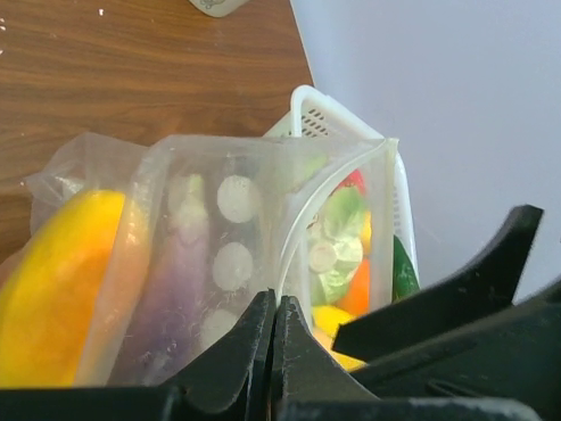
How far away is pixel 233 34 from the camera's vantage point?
1.830 feet

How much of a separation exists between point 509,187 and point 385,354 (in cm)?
48.5

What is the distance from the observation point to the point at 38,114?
1.136ft

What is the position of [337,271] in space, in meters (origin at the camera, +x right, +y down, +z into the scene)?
(0.061, 0.065, 0.471)

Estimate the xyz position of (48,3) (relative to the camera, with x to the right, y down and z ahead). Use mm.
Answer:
(-188, -167, 373)

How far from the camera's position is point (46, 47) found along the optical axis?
363 millimetres

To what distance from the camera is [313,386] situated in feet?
0.25

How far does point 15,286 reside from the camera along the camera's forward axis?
21.2 cm

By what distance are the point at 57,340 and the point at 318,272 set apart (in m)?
0.29

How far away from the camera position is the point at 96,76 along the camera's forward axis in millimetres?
393

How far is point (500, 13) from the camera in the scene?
1.903ft

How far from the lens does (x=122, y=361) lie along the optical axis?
0.18m

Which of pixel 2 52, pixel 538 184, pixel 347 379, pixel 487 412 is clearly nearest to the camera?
pixel 487 412

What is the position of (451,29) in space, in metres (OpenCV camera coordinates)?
(0.240, -0.254, 0.619)

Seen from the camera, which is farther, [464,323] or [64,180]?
[64,180]

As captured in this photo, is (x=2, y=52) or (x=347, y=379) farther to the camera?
(x=2, y=52)

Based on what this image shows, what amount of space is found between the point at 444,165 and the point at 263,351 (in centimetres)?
61.8

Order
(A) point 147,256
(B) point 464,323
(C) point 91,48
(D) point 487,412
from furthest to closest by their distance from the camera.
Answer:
(C) point 91,48 → (B) point 464,323 → (A) point 147,256 → (D) point 487,412

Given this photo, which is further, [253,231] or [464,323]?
[464,323]

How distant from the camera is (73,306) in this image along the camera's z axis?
8.25 inches

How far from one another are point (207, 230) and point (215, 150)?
3.3cm

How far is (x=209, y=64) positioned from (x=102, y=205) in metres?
0.33
